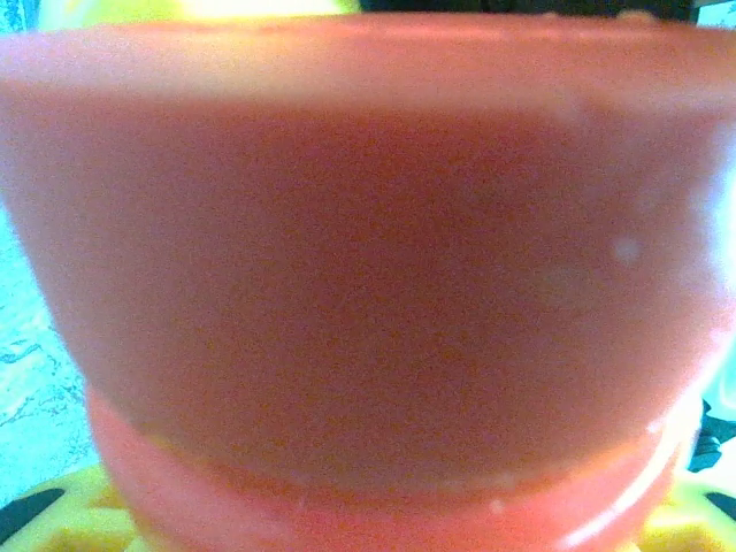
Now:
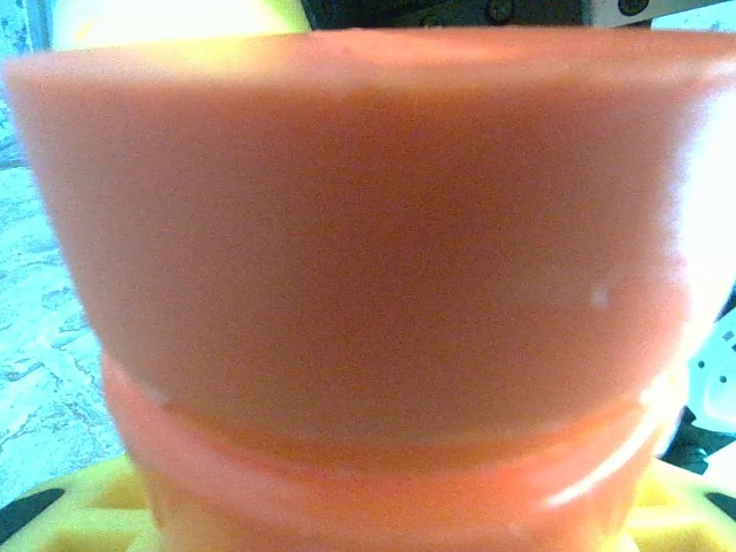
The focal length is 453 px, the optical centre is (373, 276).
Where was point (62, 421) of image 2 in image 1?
[61, 405]
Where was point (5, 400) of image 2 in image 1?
[1, 383]
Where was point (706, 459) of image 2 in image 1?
[719, 448]
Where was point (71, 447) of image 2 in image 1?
[71, 432]
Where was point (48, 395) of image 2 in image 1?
[46, 377]
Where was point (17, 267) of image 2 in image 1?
[12, 246]
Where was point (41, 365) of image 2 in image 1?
[38, 347]
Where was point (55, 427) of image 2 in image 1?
[54, 411]
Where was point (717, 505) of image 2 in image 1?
on the gripper
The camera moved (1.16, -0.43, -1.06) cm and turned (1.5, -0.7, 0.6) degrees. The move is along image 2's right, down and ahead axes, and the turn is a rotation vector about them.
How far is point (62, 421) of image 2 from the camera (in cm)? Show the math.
Match in image 1: (61, 405)
Lens distortion: small
Without the rotation = (61, 405) rotated by (-1.5, 0.7, -0.6) degrees = (68, 420)
Shift in x = 68 - 62 = 6 px, too small to triangulate
Depth ≈ 34.4 cm
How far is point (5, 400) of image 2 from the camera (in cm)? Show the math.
Match in image 1: (1, 383)
Lens distortion: small
Without the rotation = (1, 383) rotated by (-1.5, 0.7, -0.6) degrees = (9, 398)
Shift in x = 9 - 5 = 4 px, too small to triangulate
Depth ≈ 34.2 cm
